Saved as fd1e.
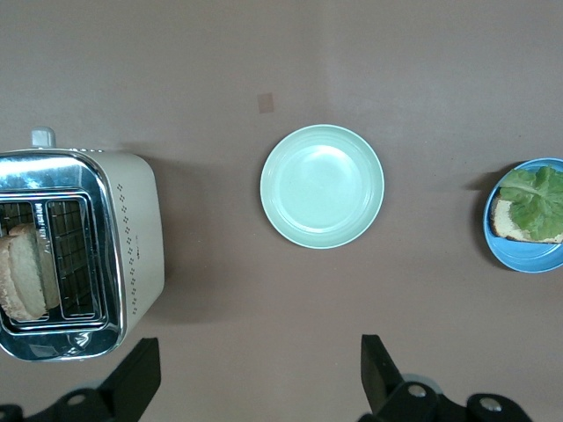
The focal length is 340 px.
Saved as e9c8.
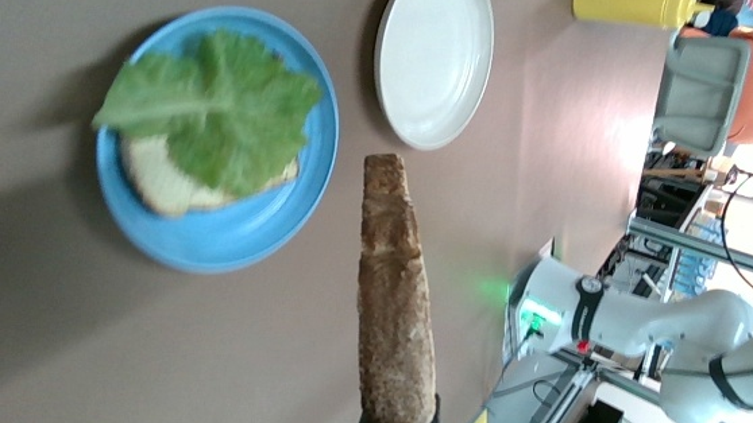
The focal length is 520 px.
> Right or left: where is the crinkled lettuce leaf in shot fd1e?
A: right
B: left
A: right
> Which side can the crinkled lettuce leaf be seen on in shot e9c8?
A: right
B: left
B: left
